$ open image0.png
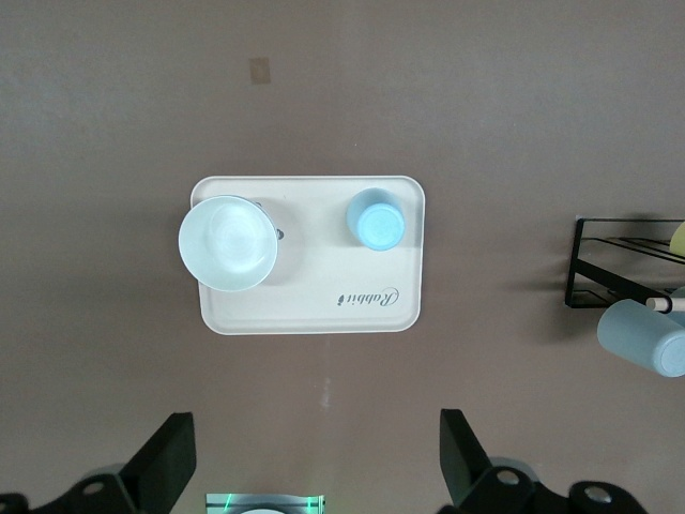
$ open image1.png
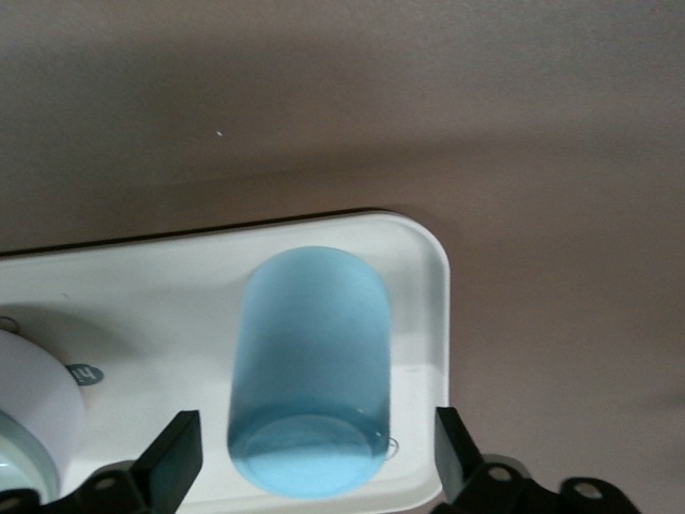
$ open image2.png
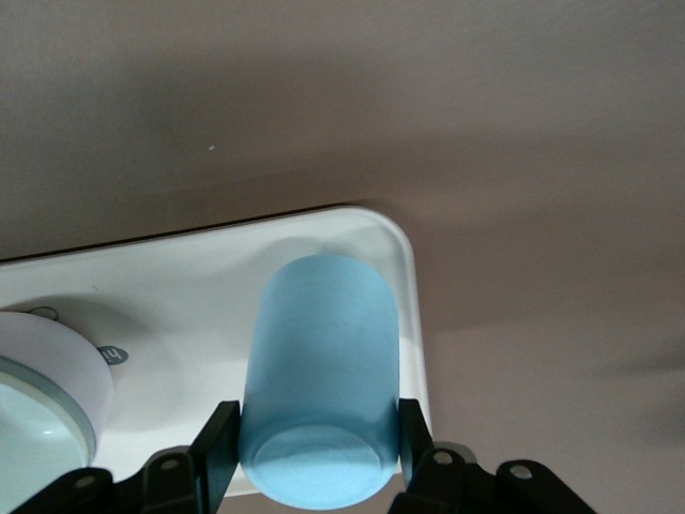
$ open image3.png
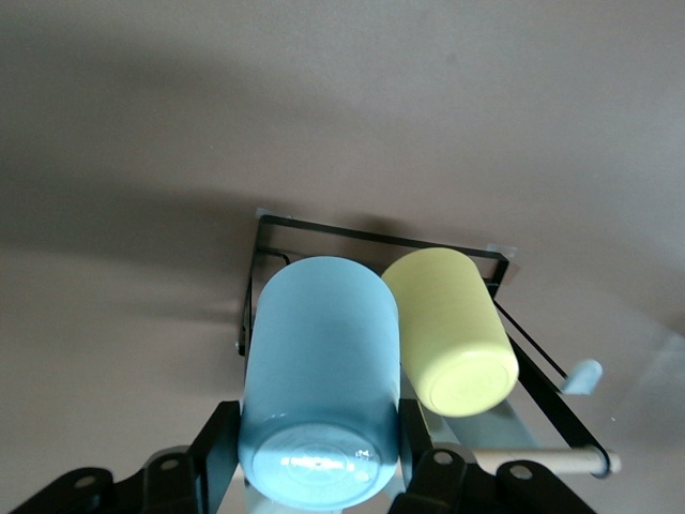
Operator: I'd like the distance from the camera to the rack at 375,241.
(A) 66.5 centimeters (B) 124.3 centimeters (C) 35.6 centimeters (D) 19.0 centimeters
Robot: (C)
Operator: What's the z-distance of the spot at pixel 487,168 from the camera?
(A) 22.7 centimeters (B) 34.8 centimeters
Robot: (B)
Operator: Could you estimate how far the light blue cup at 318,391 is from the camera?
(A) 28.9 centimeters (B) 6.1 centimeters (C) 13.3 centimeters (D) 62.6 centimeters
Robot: (C)
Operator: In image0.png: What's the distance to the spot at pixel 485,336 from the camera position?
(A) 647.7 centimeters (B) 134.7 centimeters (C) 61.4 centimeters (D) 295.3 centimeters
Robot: (C)
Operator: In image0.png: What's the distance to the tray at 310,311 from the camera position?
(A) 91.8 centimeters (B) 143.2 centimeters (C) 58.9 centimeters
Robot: (C)
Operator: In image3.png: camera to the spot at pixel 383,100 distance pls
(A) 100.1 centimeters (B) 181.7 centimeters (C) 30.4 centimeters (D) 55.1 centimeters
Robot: (C)
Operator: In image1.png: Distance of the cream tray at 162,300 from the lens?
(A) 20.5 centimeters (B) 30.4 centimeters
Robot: (A)
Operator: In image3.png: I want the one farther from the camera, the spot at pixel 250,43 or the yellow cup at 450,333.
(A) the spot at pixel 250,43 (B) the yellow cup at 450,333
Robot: (A)
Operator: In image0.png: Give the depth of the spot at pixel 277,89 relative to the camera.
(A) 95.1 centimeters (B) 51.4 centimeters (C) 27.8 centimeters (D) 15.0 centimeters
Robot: (B)
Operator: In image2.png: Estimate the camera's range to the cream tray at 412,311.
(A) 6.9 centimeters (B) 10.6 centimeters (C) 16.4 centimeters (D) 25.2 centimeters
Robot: (D)
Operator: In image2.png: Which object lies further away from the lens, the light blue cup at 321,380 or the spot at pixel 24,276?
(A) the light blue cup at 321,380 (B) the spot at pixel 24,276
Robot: (B)
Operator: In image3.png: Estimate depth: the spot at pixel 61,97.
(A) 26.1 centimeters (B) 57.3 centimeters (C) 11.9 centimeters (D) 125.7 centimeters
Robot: (A)
